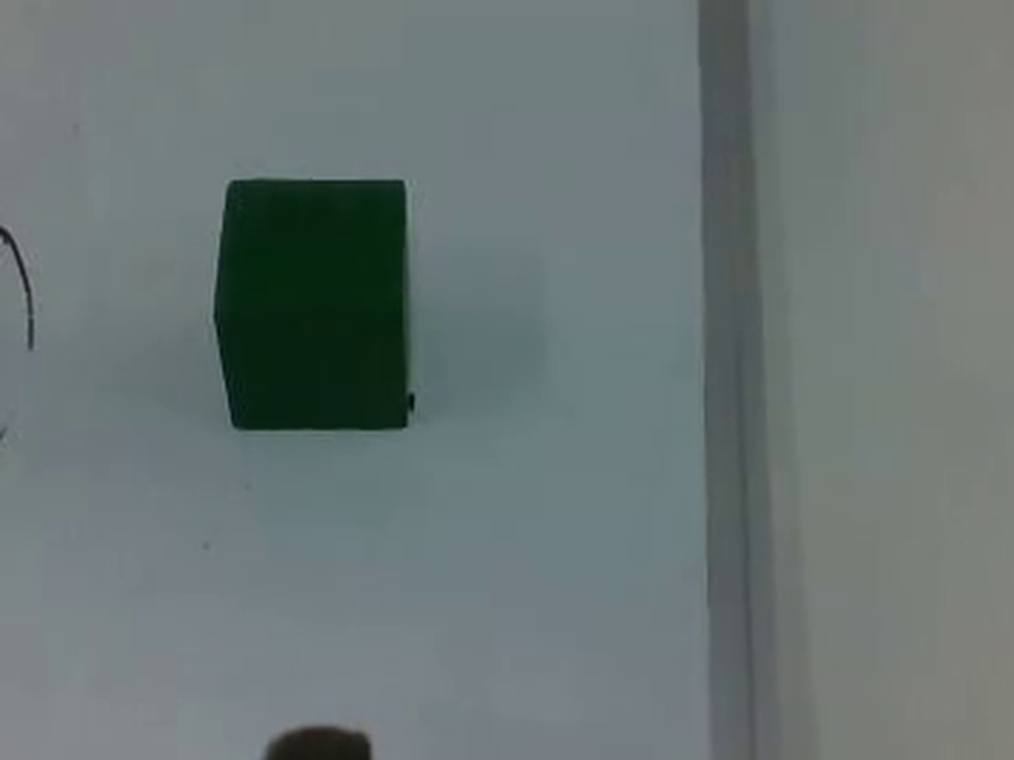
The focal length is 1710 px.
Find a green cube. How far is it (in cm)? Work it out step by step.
Location: (314, 260)
Edges: (312, 181), (312, 429)
Apparent size = 429 − 181 = 248 px
Actual size ≈ 6.7 cm
Depth = focal length × actual size / apparent size = 1710 × 6.7 / 248 = 46.2 cm
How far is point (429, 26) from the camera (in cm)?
57.8
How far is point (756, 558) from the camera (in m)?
0.440
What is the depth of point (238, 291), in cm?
43.3
